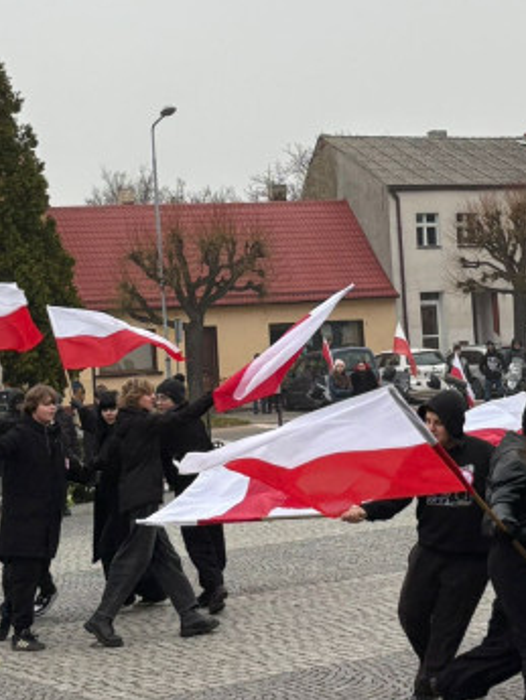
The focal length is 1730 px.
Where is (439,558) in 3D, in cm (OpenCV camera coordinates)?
(94, 111, 934)

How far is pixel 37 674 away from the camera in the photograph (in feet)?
37.1

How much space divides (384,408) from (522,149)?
62.8 metres

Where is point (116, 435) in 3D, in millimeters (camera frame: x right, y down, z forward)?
(-1074, 622, 12849)

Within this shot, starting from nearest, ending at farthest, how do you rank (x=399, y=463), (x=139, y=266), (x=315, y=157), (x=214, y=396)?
(x=399, y=463)
(x=214, y=396)
(x=139, y=266)
(x=315, y=157)

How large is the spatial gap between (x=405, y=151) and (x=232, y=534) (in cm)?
4855

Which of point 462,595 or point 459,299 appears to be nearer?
point 462,595

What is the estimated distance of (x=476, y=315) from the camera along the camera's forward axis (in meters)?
64.0

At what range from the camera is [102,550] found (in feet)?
43.6

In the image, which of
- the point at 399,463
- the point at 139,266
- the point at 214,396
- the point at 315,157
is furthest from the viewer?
the point at 315,157

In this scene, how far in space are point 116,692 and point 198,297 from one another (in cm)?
4682

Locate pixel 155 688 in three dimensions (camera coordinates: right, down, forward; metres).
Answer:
(-0.64, 2.02, 10.61)

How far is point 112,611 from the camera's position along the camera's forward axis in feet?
40.2

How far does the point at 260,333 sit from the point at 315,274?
373 cm

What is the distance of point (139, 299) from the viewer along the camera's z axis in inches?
2086

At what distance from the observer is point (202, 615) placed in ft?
41.8

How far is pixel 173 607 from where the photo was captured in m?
13.4

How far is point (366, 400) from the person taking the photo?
8.56 metres

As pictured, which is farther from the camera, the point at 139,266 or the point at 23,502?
the point at 139,266

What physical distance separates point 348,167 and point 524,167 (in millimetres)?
7285

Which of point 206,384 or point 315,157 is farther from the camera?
point 315,157

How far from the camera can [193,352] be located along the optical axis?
56.5 metres

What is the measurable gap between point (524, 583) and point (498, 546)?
0.22m
